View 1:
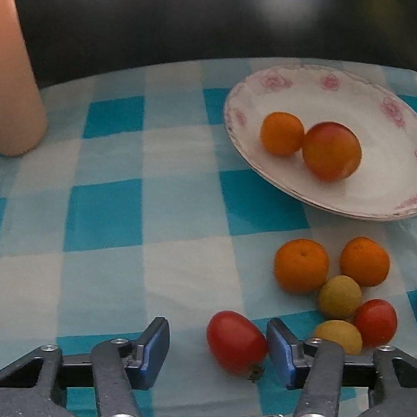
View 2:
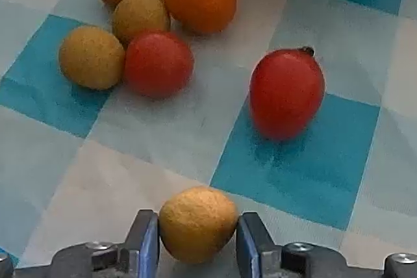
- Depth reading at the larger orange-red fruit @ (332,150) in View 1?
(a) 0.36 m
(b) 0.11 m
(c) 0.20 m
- c
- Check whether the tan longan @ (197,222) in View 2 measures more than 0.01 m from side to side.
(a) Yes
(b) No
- a
